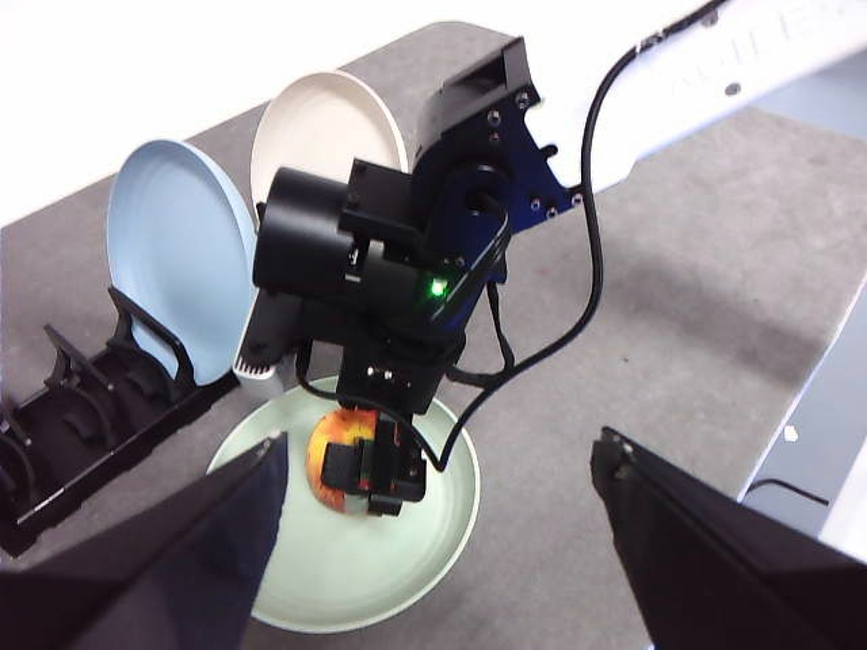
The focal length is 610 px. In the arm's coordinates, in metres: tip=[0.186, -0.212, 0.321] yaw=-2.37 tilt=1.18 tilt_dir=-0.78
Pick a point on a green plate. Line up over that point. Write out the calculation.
Green plate: at (365, 569)
Where the gripper would land: below the image
Gap right in the image ≈ -0.066 m
Gap up in the image ≈ 0.123 m
Image right, in the arm's axes = (cos(yaw), sin(yaw)) = (cos(-2.37), sin(-2.37)) = (-0.717, -0.697)
Image up, in the arm's axes = (-sin(yaw), cos(yaw)) = (0.697, -0.717)
Move = gap right × image right + gap up × image up = -0.066 × (-0.717, -0.697) + 0.123 × (0.697, -0.717) = (0.133, -0.042) m
Target = tip + move = (0.186, -0.212) + (0.133, -0.042) = (0.319, -0.254) m
Length of the move = √(0.133² + (-0.042)²) = 0.139 m
Lined up before the move (within 0.02 m)? 0.139 ≥ 0.02, so no
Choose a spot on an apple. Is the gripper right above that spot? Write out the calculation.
Apple: at (319, 443)
Where the gripper would land: below the image
Gap right in the image ≈ -0.099 m
Gap up in the image ≈ 0.191 m
Image right, in the arm's axes = (cos(yaw), sin(yaw)) = (cos(-2.37), sin(-2.37)) = (-0.717, -0.697)
Image up, in the arm's axes = (-sin(yaw), cos(yaw)) = (0.697, -0.717)
Move = gap right × image right + gap up × image up = -0.099 × (-0.717, -0.697) + 0.191 × (0.697, -0.717) = (0.204, -0.068) m
Target = tip + move = (0.186, -0.212) + (0.204, -0.068) = (0.390, -0.280) m
Length of the move = √(0.204² + (-0.068)²) = 0.215 m
Lined up (within 0.02 m)? 0.215 ≥ 0.02, so no
